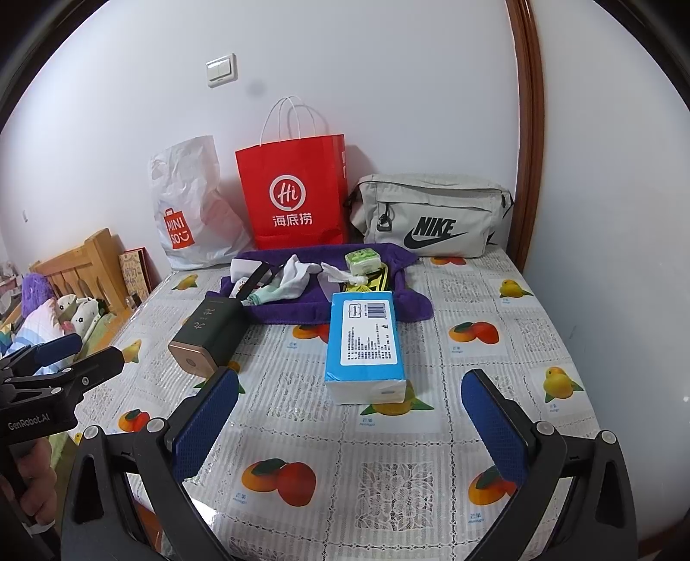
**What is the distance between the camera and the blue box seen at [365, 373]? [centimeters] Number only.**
28.0

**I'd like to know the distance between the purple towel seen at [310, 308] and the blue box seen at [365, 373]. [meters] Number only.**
0.168

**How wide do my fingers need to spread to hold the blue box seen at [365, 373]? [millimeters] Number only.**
85

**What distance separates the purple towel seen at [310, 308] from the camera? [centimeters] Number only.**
41.4

